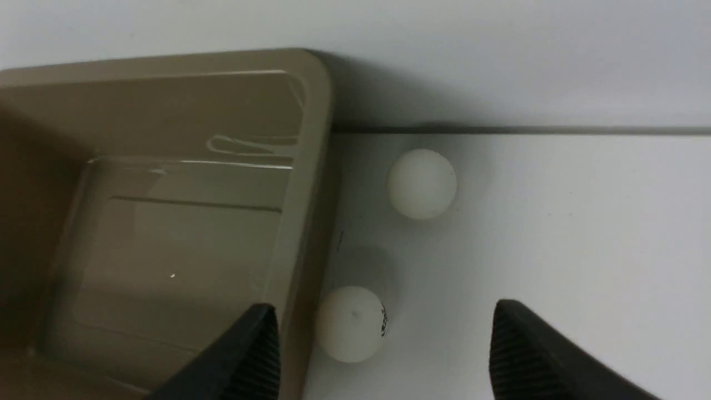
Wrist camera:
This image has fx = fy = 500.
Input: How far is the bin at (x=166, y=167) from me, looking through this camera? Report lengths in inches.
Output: 15.4 in
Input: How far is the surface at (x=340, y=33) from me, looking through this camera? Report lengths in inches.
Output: 9.4 in
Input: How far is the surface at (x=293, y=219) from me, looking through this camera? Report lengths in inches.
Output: 9.0 in
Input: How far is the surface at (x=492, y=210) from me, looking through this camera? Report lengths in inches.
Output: 11.4 in
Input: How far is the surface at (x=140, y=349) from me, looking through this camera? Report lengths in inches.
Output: 13.7 in
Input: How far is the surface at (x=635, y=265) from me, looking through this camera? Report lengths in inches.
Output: 10.0 in
